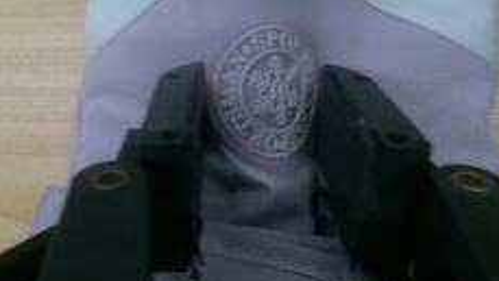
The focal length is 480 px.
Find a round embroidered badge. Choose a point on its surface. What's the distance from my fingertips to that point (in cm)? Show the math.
Where the fingertips would meet: pixel (252, 112), depth ≈ 11.2 cm
Round embroidered badge: pixel (264, 70), depth ≈ 9.0 cm
Ahead = object depth - fingertip depth = 9.0 - 11.2 = -2.2 cm
Right of the fingertips ≈ 0.1 cm
Down from the fingertips ≈ -0.9 cm
Total distance = √(ahead² + right² + down²) = √((-2.2)² + 0.1² + (-0.9)²) = 2.4 cm
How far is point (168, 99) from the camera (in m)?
0.085
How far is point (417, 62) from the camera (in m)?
0.094
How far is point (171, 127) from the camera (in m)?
0.075
